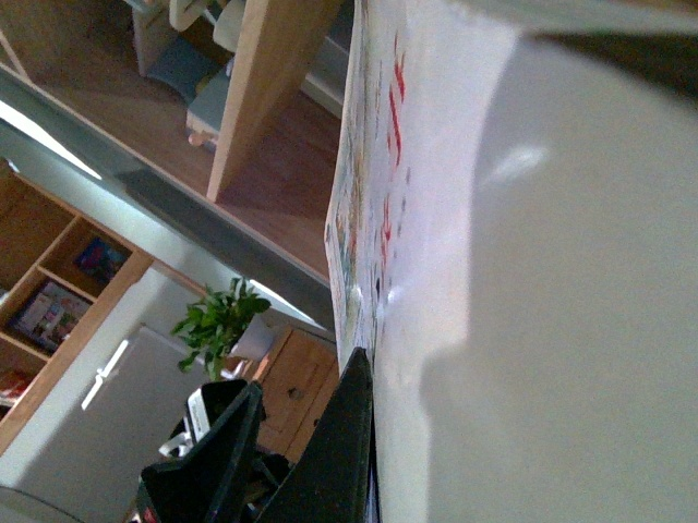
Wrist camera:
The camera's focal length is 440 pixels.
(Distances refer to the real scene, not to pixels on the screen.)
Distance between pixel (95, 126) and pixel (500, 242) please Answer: 85.8 cm.
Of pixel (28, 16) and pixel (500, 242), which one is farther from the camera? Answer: Pixel (28, 16).
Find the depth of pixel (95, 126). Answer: 74.4 cm.
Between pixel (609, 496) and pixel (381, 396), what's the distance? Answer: 4.4 cm.
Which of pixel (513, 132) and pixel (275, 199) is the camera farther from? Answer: Pixel (275, 199).
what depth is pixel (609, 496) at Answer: 4.6 cm.
